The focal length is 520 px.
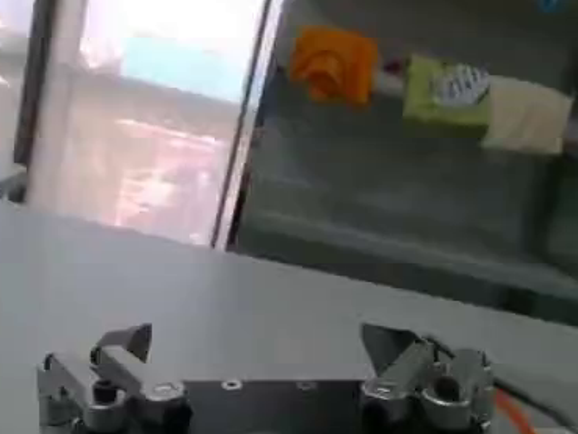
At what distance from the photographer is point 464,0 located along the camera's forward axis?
4.984 feet

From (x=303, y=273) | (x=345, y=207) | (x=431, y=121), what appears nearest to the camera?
(x=303, y=273)

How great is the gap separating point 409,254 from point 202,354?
0.92m

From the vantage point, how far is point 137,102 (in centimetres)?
165.3

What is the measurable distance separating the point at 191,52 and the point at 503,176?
1.03 m

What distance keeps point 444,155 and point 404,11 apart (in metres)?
0.43

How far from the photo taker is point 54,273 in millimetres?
440

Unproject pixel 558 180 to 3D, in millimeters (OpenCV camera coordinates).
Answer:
(774, -106, 1592)

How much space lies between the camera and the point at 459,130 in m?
1.20

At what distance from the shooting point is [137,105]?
1.66m

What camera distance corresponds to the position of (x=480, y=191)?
1.63 meters

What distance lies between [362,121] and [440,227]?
37.9 centimetres

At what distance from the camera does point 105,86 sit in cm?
163.8

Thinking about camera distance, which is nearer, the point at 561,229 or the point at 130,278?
the point at 130,278

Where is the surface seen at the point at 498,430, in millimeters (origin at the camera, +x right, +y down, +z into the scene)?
(150, 154, 395)

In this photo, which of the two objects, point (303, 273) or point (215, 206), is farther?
point (215, 206)

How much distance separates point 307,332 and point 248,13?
4.507 feet

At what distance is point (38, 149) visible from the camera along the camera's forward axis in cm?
165.8

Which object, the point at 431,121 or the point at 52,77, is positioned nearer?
the point at 431,121

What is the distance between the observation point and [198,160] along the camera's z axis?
170.4 cm

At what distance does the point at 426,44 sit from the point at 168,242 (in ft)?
3.95

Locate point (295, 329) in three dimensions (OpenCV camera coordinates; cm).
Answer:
(0.4, 10.1, 47.1)

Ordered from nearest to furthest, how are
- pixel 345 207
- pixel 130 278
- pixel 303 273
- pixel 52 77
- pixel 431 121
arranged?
pixel 130 278
pixel 303 273
pixel 431 121
pixel 345 207
pixel 52 77
